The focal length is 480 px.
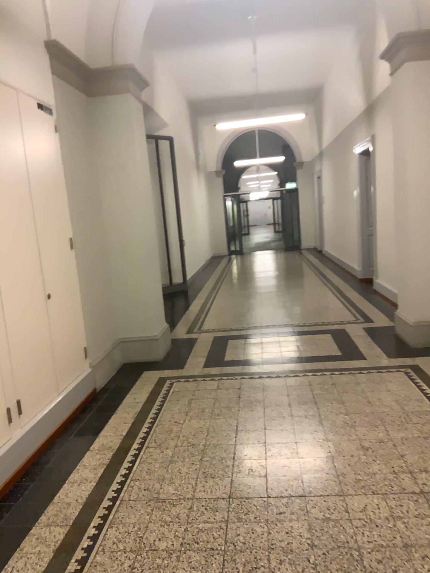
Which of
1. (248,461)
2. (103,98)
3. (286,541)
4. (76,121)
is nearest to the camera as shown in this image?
(286,541)

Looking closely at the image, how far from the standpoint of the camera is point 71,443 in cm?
333

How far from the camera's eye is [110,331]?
4.97m

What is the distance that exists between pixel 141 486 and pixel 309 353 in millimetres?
2588

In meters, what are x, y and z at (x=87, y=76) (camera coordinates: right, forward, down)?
(-1.23, 4.64, -1.98)

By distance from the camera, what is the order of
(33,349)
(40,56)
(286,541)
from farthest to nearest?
(40,56)
(33,349)
(286,541)

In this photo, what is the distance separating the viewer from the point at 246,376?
14.6ft

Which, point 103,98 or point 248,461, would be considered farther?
point 103,98

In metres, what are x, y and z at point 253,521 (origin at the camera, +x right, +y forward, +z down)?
(0.19, 2.36, 1.19)

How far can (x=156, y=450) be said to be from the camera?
3148mm

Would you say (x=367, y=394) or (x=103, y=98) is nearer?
(x=367, y=394)

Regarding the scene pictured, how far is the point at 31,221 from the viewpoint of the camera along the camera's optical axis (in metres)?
3.34

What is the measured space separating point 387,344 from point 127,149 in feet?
10.9

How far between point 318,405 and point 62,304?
7.03 feet

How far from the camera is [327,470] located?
109 inches

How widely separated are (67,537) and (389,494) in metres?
1.65

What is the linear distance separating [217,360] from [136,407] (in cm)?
125

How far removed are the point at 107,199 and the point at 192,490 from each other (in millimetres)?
3110

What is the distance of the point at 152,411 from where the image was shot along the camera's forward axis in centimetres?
377

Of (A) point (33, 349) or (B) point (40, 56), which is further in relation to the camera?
(B) point (40, 56)

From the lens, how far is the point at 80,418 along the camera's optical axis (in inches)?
147

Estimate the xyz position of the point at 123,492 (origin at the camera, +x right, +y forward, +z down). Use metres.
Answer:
(-0.51, 2.69, 1.19)

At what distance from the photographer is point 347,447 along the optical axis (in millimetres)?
2998
